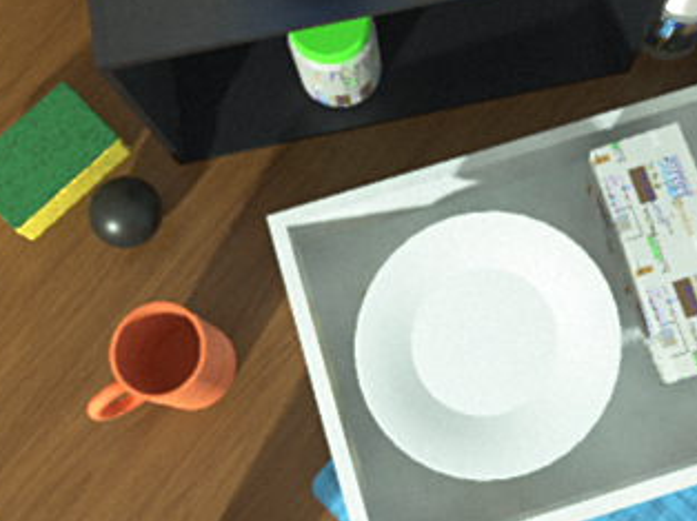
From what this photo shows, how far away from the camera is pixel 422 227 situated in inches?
30.54

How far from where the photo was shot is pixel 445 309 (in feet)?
2.227

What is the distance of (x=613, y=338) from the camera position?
2.203 feet

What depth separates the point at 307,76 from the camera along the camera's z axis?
75.0 cm

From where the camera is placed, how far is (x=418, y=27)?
0.806 m

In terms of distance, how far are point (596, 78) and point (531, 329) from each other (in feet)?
0.772

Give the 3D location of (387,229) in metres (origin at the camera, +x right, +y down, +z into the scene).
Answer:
(0.031, -0.025, 0.778)

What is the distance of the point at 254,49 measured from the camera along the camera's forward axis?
2.675 ft

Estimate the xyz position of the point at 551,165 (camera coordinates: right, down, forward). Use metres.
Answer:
(0.159, -0.075, 0.761)

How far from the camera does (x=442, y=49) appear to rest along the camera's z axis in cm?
80.0

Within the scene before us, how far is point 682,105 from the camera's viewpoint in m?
0.704

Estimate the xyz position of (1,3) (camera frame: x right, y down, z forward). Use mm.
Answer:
(-302, -224, 853)

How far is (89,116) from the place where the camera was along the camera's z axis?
0.781 metres
